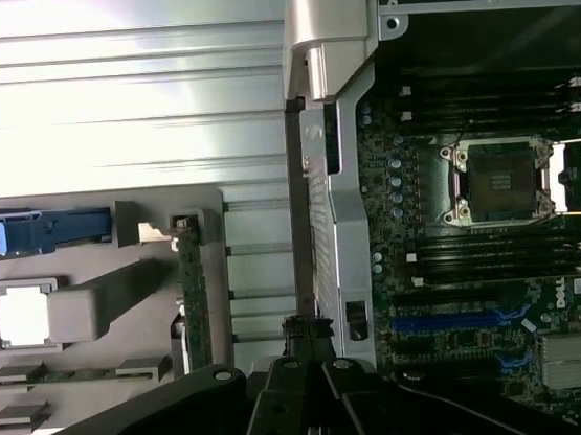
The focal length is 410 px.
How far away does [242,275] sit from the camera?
14.56 inches

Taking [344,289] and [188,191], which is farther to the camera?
[188,191]

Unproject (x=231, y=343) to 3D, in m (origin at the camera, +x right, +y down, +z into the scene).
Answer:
(-0.053, 0.114, 0.371)

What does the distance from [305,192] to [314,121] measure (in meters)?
0.138

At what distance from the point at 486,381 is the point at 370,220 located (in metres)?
0.174

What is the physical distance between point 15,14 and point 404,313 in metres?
0.431

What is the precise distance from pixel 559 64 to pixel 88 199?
41.3 centimetres

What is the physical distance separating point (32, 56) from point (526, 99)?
0.431 meters

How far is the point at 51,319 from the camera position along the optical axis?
0.729 ft

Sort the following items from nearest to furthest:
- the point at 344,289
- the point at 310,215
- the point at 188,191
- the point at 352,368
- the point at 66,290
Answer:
1. the point at 352,368
2. the point at 344,289
3. the point at 66,290
4. the point at 310,215
5. the point at 188,191

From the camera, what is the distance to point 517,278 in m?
0.337

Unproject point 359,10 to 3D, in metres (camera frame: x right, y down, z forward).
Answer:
(0.033, -0.099, 0.197)

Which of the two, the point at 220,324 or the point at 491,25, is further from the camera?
the point at 220,324

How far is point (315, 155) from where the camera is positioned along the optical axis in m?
0.216

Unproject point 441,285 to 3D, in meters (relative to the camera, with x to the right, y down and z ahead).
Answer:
(0.129, 0.058, 0.353)

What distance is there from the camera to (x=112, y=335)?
0.363m

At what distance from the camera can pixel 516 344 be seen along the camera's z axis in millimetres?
360

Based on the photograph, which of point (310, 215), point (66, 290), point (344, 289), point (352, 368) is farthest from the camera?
point (310, 215)

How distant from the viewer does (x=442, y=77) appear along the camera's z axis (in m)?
0.344

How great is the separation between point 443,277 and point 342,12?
23.9cm

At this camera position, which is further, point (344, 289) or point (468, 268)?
point (468, 268)

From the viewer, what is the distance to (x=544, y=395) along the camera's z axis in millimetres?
361

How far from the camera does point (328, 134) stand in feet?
0.706
